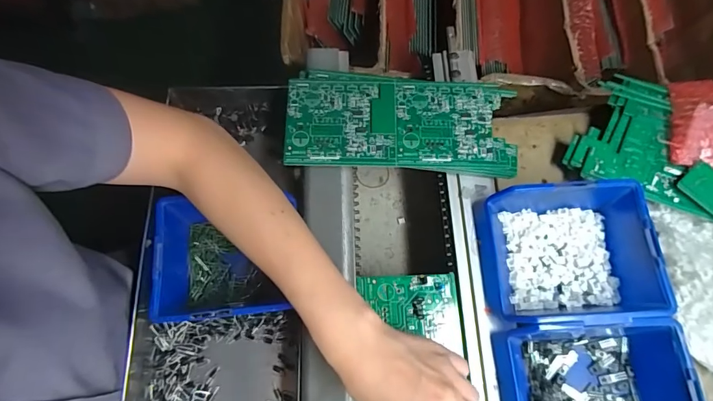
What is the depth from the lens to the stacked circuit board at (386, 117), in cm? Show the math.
Edges: (284, 132), (516, 146)
Real size across the view: about 23.8 cm
Size in the image = sqrt((516 - 284)^2 + (146 - 132)^2) = 232 px
Focal length: about 400 px
Distance from the camera = focal length * real size / size in the image = 400 * 23.8 / 232 = 41.0 cm
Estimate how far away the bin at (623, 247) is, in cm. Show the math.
Edges: (479, 251), (661, 251)
Real size across the view: about 16.5 cm
Size in the image = 661 - 479 = 182 px
Distance from the camera = focal length * real size / size in the image = 400 * 16.5 / 182 = 36.3 cm
